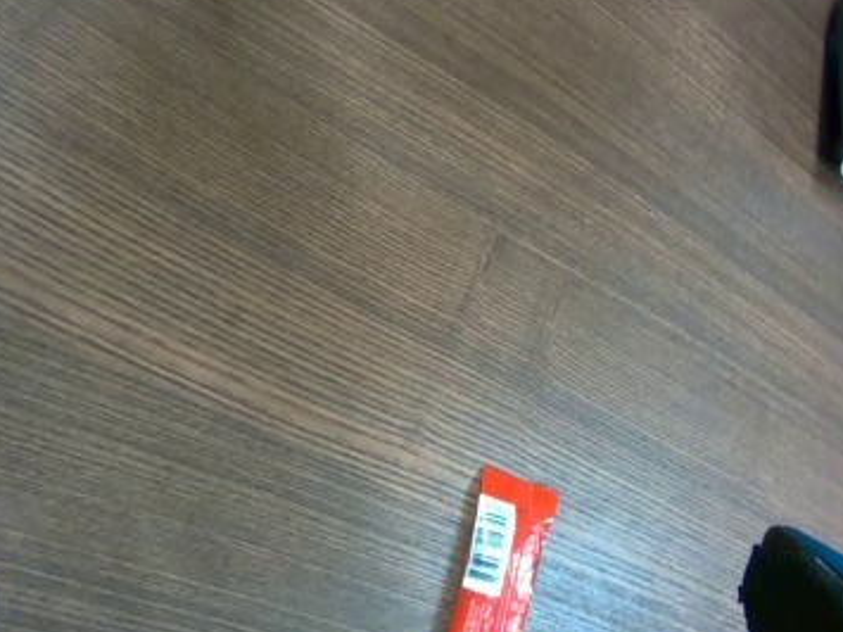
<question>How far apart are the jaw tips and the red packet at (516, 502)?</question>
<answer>Distance is 201mm.</answer>
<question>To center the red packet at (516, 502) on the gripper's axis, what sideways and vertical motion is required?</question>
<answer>Move 55mm right and 120mm down.</answer>
